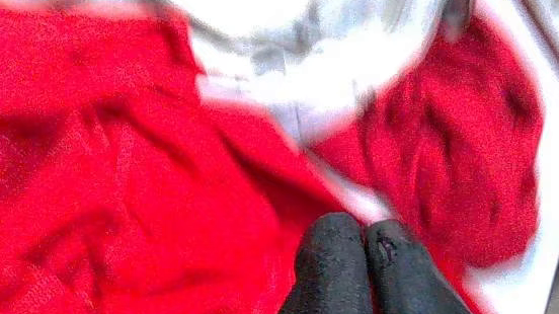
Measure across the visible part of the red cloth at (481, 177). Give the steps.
True size ≈ 13.3 cm
Opposite edges: (396, 80), (532, 235)
Size in pixels = √((532 − 396)² + (235 − 80)²) = 206 px
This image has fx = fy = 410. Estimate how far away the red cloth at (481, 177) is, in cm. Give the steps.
Distance from the camera = focal length × true size / size in pixels = 410 × 13.3 / 206 = 26.5 cm
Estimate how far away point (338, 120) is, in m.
0.272
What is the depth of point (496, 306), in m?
0.217
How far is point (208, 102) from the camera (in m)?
0.228
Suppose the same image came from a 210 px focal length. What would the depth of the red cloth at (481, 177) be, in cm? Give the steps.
Distance from the camera = focal length × true size / size in pixels = 210 × 13.3 / 206 = 13.6 cm
